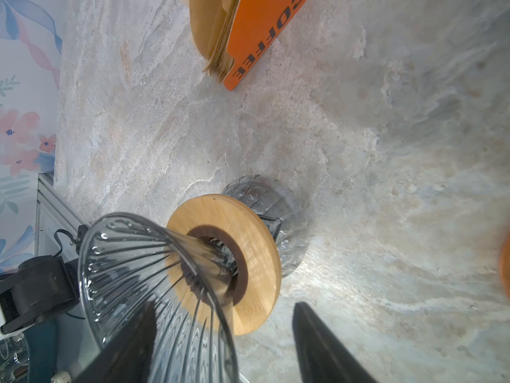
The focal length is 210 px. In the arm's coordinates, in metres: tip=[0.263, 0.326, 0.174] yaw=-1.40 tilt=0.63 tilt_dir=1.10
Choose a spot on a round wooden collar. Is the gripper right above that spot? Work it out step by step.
Round wooden collar: pixel (252, 232)
Where the gripper would land: (263, 266)
Offset right in the picture ≈ -0.007 m
Offset up in the picture ≈ 0.022 m
Picture right, in the arm's axes = (cos(yaw), sin(yaw)) = (cos(-1.40), sin(-1.40)) = (0.170, -0.985)
Picture up, in the arm's axes = (-sin(yaw), cos(yaw)) = (0.985, 0.170)
Move = offset right × picture right + offset up × picture up = -0.007 × (0.170, -0.985) + 0.022 × (0.985, 0.170) = (0.020, 0.011) m
Target = tip + move = (0.263, 0.326) + (0.020, 0.011) = (0.283, 0.337) m
Length of the move = √(0.020² + 0.011²) = 0.023 m
Lined up (within 0.02 m)? 0.023 ≥ 0.02, so no
